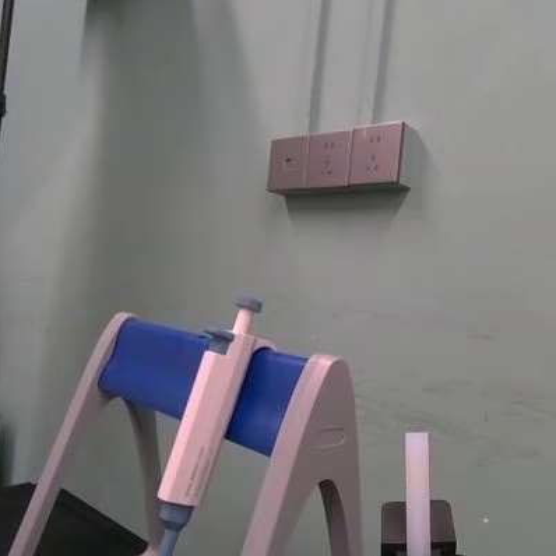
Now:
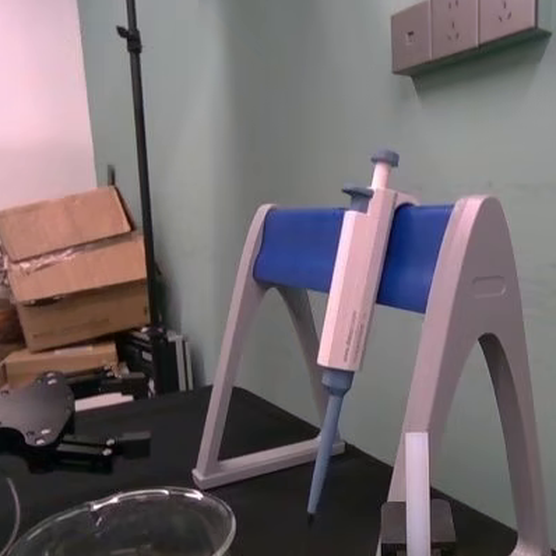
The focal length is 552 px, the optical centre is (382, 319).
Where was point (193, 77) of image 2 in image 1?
[58, 144]
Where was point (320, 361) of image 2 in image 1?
[161, 495]
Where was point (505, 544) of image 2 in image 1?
out of view
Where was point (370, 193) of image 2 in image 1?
[231, 337]
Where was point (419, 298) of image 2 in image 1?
[266, 441]
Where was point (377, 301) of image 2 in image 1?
[226, 436]
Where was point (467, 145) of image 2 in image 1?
[329, 268]
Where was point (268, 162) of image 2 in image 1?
[129, 245]
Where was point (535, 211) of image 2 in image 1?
[384, 338]
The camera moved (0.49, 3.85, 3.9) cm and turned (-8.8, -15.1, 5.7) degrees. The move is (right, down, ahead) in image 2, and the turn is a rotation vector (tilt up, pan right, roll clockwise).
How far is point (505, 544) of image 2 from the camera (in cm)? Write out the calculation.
Same point in image 1: out of view, so can't triangulate
Depth by eye ≈ 44.4 cm
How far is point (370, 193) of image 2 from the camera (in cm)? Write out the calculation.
Same point in image 1: (231, 337)
Lens distortion: small
Without the rotation = (231, 337) rotated by (8.8, 15.1, -5.7) degrees = (378, 260)
Disparity in y = 260 − 193 = 67 px
Pixels from centre = 260 − 319 = -59 px
Depth = (focal length × move down − pixels from centre × move ahead) ÷ disparity = (552 × 3.85 − (-59) × 3.9) ÷ 67 = (2125.2 − (-230.1)) ÷ 67 = 2355.3 ÷ 67 = 35.2 cm
